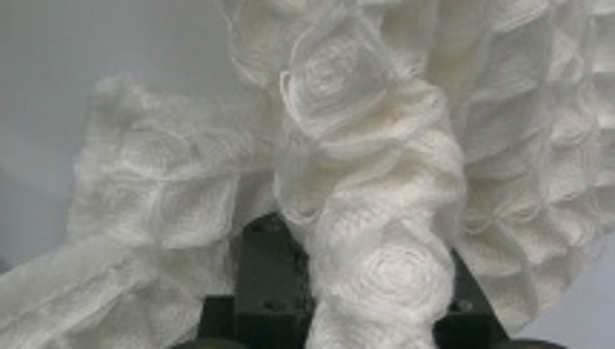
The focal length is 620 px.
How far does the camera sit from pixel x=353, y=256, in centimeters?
8.0 cm
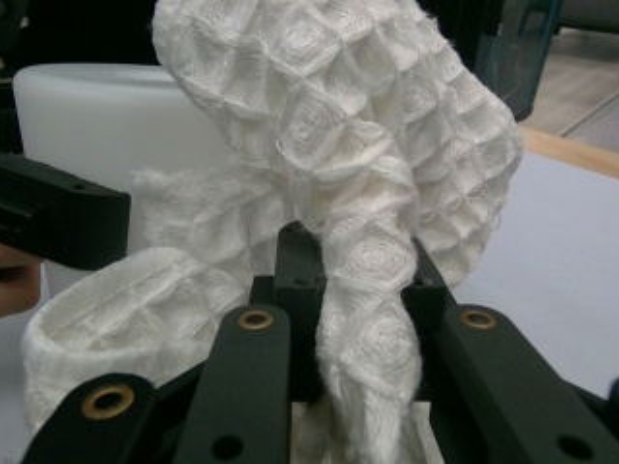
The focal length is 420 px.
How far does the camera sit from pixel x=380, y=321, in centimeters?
7.1 cm
